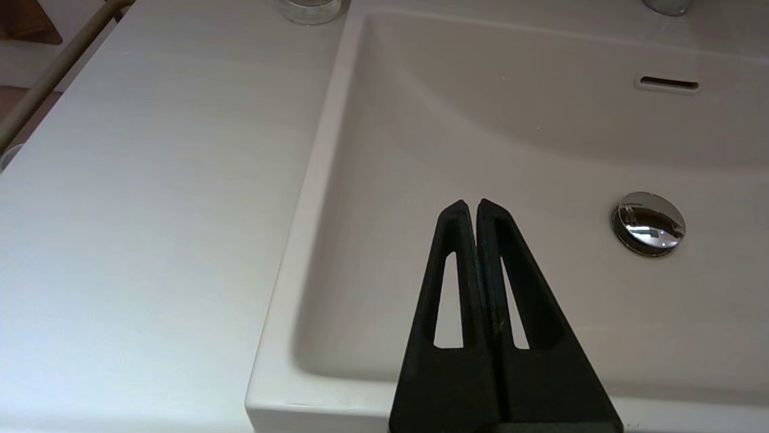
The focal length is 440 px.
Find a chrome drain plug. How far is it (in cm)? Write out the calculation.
Pixel: (648, 224)
Edge pixels: (618, 202), (676, 245)
Size in the image = √((676 − 618)² + (245 − 202)²) = 72 px
Physical size ≈ 6.8 cm
Distance = focal length × physical size / size in the image = 440 × 6.8 / 72 = 41.6 cm
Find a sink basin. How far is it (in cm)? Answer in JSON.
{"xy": [566, 108], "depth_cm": 43.9}
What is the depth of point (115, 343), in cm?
28.2
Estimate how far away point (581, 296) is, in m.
0.393
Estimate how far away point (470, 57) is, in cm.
40.7
